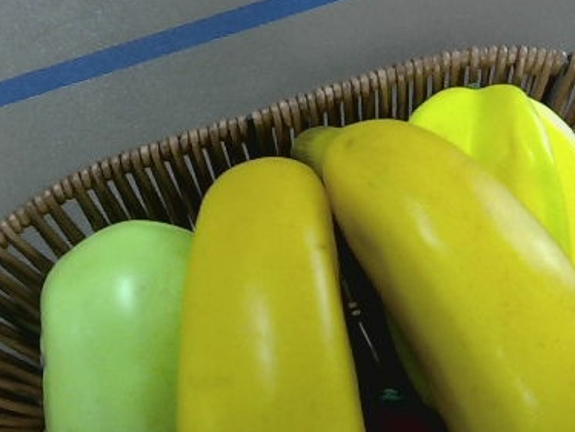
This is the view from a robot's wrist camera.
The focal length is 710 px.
point (0, 420) depth estimate (mm) = 225
point (543, 348) camera range (mm) = 149
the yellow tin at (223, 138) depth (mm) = Not in frame.
yellow pepper (x, y) = (528, 162)
